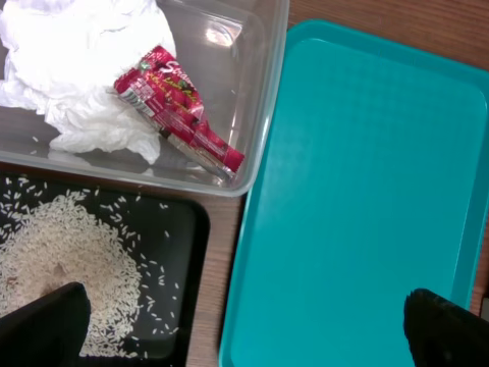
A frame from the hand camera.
Say whether the red-and-white wrapper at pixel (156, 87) is less than 0.1 m from the pincer tips.
Answer:
no
What distance separates the black tray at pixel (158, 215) from the camera? No need to be exact.
Answer:
~0.34 m
What's the sideways correction so the jaws line up with the black tray? No need to be exact.
Answer:
left 0.09 m
